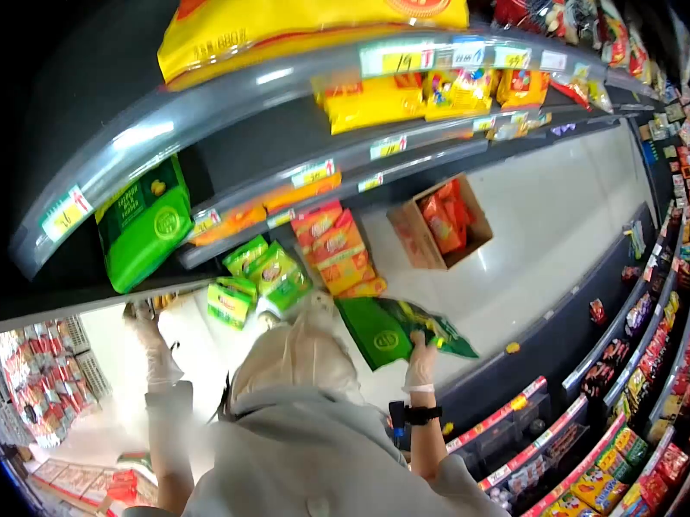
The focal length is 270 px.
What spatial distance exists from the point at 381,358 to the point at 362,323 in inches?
3.97

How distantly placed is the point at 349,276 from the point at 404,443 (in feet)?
2.732

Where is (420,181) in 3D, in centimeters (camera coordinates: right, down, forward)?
(36.0, -36.8, 120.2)

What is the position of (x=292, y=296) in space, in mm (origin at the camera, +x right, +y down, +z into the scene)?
(-242, 174, 1204)

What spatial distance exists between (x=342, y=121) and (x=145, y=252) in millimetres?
425

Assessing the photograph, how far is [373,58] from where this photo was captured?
199mm

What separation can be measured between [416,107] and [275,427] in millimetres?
605

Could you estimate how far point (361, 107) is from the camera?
437 mm

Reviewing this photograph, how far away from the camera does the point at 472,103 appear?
1.555 ft

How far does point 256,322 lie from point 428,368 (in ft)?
3.107

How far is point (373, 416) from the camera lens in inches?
13.53

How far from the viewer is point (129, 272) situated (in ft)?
1.206

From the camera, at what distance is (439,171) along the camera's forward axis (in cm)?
124.4

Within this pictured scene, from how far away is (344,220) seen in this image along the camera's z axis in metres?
1.171

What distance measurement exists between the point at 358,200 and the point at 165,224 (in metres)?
0.950

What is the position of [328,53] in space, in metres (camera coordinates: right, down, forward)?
(-0.015, -0.176, 0.178)

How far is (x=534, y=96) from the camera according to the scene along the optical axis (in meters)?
0.495

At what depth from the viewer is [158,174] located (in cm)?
37.2
